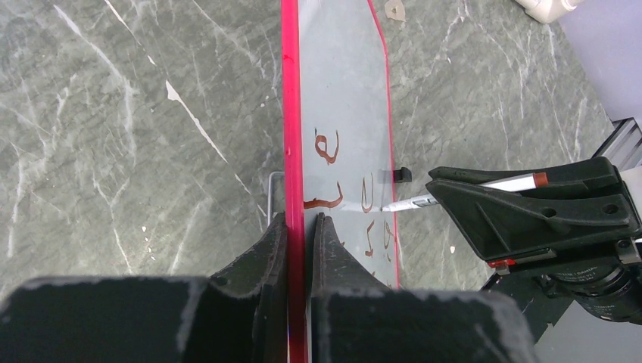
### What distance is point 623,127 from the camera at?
Approximately 590 mm.

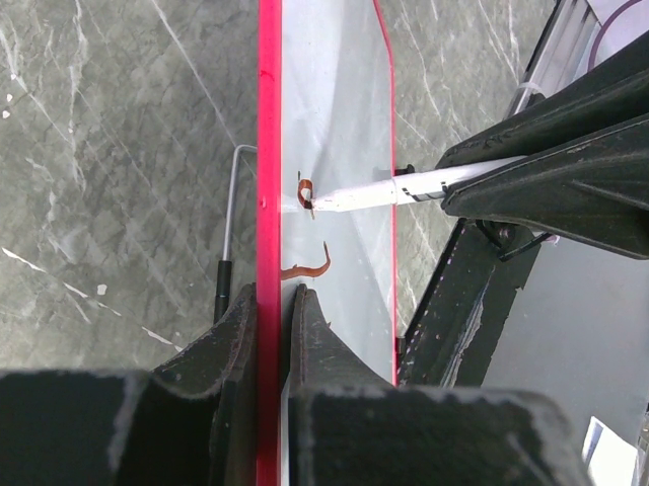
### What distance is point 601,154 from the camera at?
Approximately 129 mm.

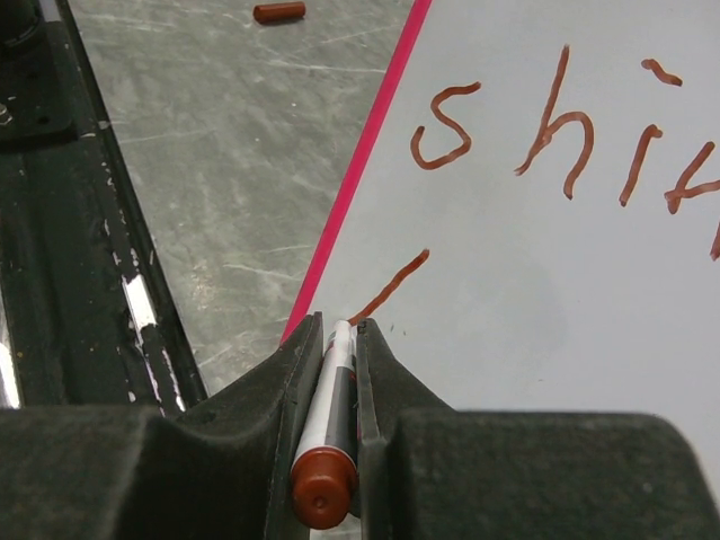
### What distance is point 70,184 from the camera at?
Approximately 269 mm.

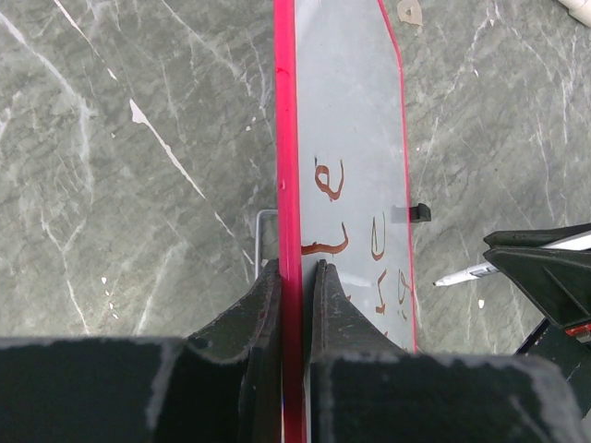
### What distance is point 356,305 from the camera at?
Approximately 195 mm.

